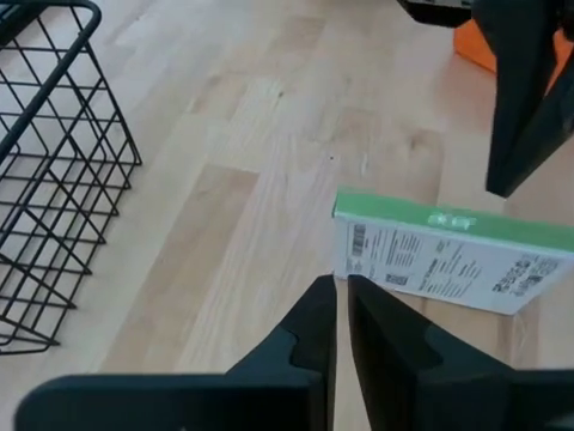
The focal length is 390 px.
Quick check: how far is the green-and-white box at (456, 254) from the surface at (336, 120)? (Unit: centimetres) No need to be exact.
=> The distance is about 18 centimetres.
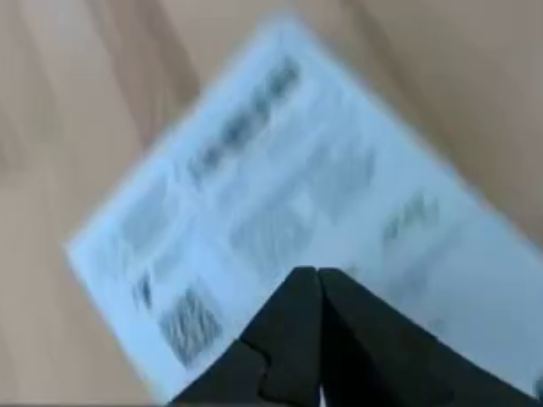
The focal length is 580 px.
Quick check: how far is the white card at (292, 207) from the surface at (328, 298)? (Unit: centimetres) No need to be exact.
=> The distance is about 5 centimetres.
